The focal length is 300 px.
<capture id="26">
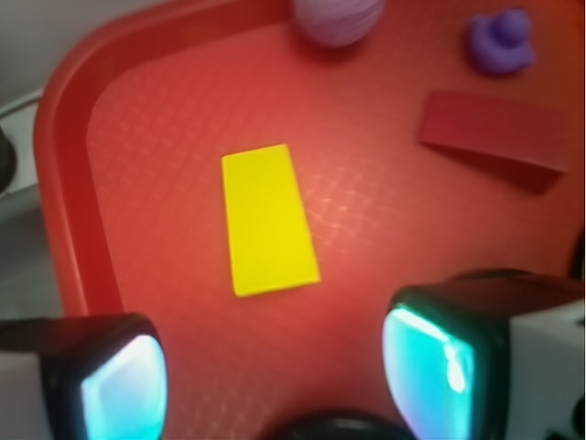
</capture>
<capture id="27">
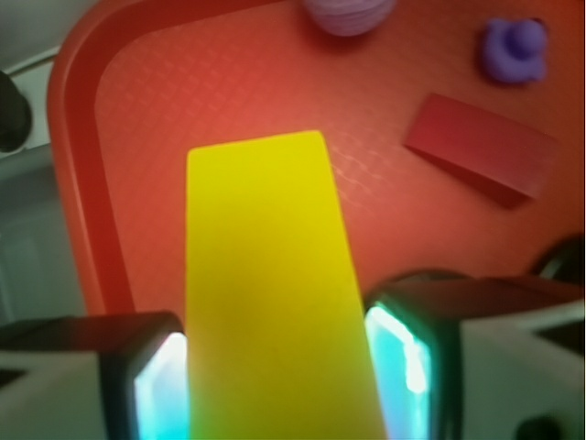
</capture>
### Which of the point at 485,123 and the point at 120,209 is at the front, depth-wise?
point at 485,123

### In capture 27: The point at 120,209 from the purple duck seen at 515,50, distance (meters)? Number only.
0.196

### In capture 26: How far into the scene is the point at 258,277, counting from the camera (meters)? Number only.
0.105

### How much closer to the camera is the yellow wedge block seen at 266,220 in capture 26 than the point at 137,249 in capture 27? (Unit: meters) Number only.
0.033

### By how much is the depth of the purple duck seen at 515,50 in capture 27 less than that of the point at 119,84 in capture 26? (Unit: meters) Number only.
0.023

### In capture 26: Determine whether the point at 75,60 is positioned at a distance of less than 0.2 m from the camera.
yes

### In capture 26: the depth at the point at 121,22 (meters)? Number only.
0.132

